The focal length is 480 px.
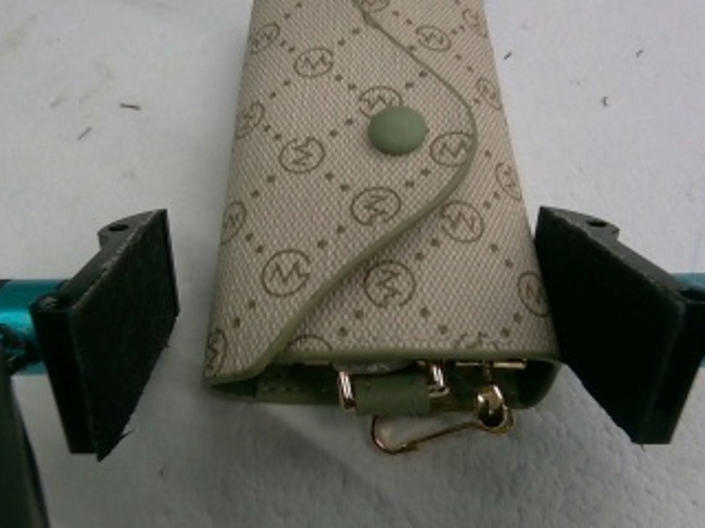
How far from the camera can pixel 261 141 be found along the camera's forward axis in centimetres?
8.9

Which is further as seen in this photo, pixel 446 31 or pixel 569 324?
pixel 446 31

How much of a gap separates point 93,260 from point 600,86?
0.136 meters

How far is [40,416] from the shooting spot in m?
0.085

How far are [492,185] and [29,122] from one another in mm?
116

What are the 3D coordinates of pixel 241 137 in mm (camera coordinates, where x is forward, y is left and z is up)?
(94, 22, 25)

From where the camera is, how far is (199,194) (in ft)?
0.368

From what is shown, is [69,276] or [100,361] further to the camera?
[69,276]

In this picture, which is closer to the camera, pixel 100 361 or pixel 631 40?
pixel 100 361

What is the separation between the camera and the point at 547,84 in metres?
0.136

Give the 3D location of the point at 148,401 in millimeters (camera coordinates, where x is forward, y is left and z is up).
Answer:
(91, 40, -27)

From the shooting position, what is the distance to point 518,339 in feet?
0.266

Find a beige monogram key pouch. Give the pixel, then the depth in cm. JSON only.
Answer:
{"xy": [364, 221], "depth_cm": 7.8}

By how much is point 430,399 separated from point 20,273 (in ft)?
0.299

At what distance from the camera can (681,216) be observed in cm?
11.9

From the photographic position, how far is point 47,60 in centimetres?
12.9

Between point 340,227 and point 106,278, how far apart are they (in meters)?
0.036

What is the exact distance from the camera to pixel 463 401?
91mm
